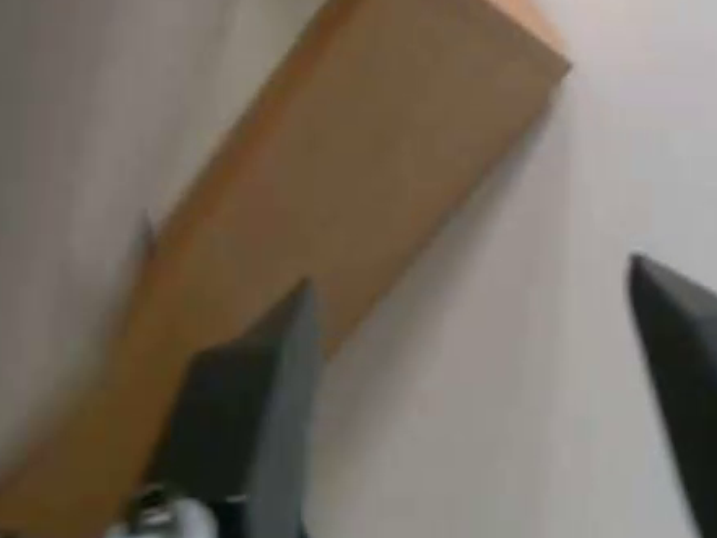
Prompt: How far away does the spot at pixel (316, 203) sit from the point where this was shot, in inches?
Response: Approximately 18.2in

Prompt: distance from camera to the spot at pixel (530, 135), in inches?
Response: Approximately 25.2in

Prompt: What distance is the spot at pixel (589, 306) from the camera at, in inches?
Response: Approximately 24.7in

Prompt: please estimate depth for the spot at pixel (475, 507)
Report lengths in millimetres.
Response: Approximately 680mm

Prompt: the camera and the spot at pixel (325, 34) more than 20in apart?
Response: No

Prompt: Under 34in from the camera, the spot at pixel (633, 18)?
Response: Yes

